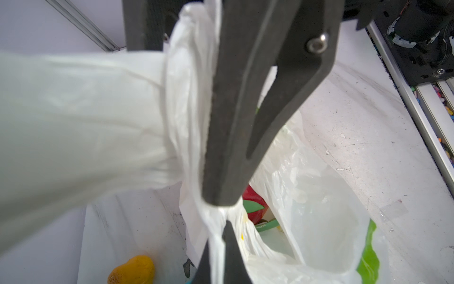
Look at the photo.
To aim straight at the yellow fruit near [134, 272], how far up or down in the end effector's frame should the gripper travel? I need it in inches. Answer in a sentence.
In the wrist camera image, the vertical offset of the yellow fruit near [134, 272] from the gripper's pointing line is 8.9 in down.

Left or right: which way must the jaws travel to line up with the yellow fruit near [134, 272]? Answer in a sentence.
In the photo, the yellow fruit near [134, 272] is found to the left of the gripper.

Looking down the gripper's axis, how far ahead of the tips is the yellow fruit near [134, 272]? I need it in inches. Answer in a sentence.
Only counting the approach direction, the yellow fruit near [134, 272] is forward of the fingertip plane by 3.5 in.

